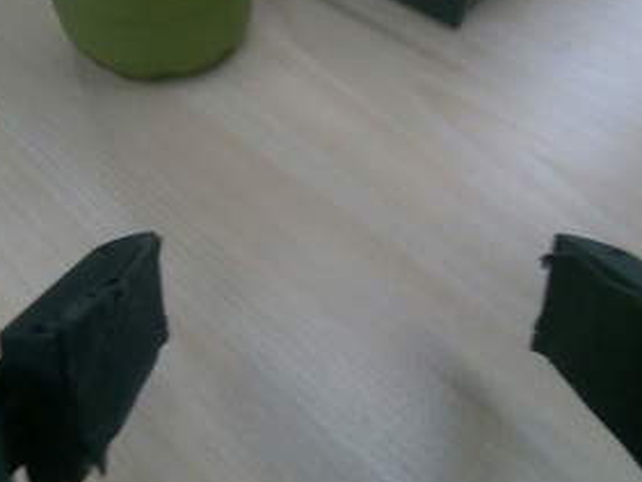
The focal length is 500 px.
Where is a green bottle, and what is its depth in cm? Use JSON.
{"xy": [154, 5], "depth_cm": 15.4}
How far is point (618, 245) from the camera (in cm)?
14.6
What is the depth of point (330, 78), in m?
0.183
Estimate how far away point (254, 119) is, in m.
0.169
